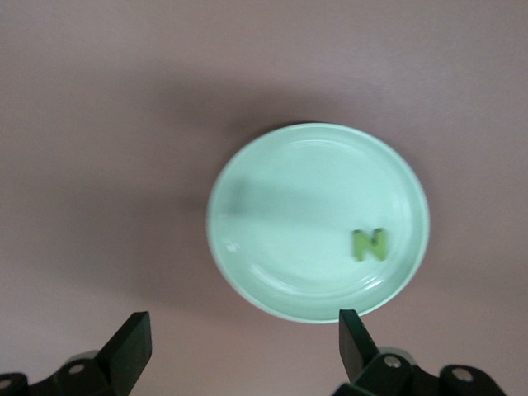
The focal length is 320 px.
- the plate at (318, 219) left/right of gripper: Right
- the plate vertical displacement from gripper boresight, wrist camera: Up by 2 centimetres
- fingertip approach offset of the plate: 15 centimetres
